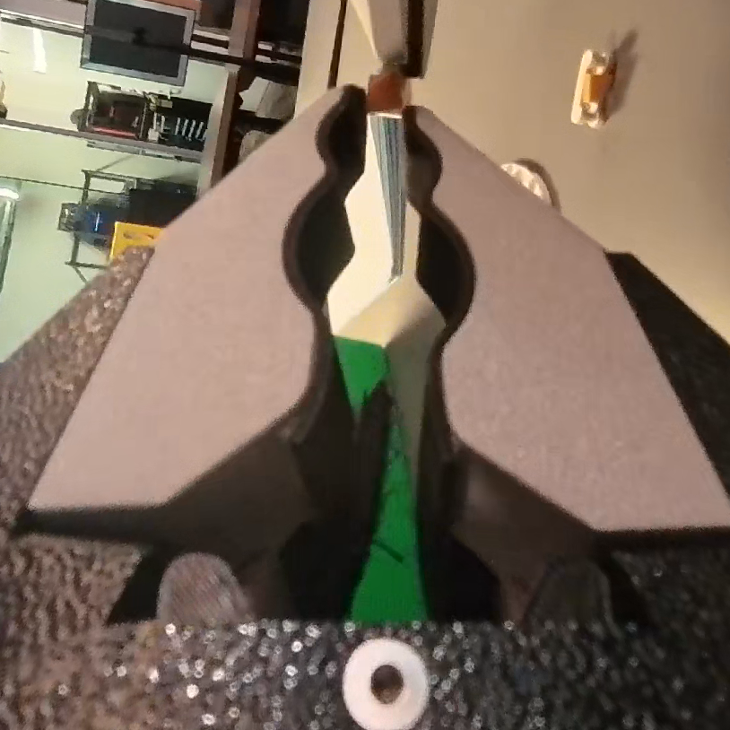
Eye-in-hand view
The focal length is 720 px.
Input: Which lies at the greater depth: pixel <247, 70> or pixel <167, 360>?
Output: Pixel <247, 70>.
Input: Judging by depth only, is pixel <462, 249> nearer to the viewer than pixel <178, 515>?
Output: No.
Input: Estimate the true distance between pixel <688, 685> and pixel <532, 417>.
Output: 1.0 inches.
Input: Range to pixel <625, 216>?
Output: 7.2 inches.
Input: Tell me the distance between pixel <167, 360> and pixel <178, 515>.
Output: 0.7 inches.
